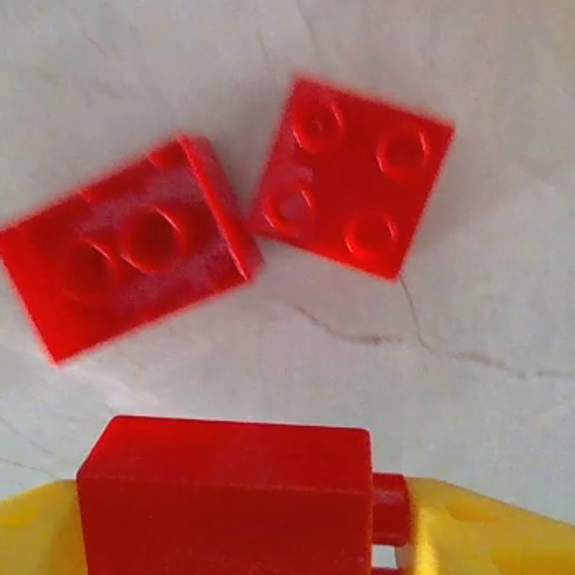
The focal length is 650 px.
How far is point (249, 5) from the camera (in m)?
0.139
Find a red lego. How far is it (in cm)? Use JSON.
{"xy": [149, 239], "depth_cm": 13.1}
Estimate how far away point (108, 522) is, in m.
0.083
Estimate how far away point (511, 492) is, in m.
0.147
